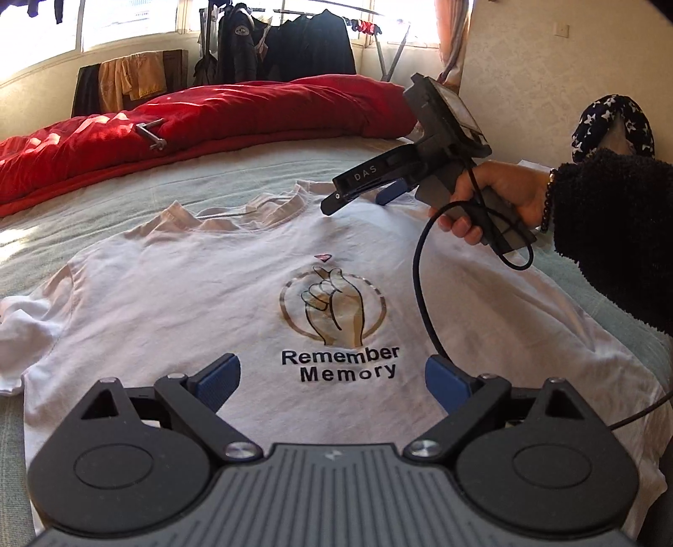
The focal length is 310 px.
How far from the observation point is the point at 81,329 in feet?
0.586

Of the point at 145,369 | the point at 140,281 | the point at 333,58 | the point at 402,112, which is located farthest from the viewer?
the point at 333,58

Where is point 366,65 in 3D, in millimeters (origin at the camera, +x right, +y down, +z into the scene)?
(292, -1904, 2247)

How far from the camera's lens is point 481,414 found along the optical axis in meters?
0.072

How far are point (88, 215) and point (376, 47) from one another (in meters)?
2.638

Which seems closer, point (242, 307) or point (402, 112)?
point (242, 307)

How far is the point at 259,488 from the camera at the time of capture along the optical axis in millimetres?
48

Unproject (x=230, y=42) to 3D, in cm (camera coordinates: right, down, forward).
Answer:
(-47.0, -110.4, 106.2)

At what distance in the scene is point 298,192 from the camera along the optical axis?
1.276 feet

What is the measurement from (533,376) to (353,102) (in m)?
0.788

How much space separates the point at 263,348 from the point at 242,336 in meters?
0.017

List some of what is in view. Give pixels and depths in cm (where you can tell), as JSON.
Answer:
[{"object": "cream wall", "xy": [547, 76], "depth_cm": 106.5}, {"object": "white T-shirt", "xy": [189, 303], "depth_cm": 21.7}, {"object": "dark fleecy sleeve", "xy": [614, 236]}, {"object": "black cable", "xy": [417, 269]}]

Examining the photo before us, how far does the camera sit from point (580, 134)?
0.757 meters

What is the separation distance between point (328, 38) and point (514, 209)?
5.811 feet

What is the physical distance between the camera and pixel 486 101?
4.758ft

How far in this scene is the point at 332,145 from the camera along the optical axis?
689 mm

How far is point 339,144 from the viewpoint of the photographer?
706 mm

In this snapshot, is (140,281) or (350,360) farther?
(140,281)
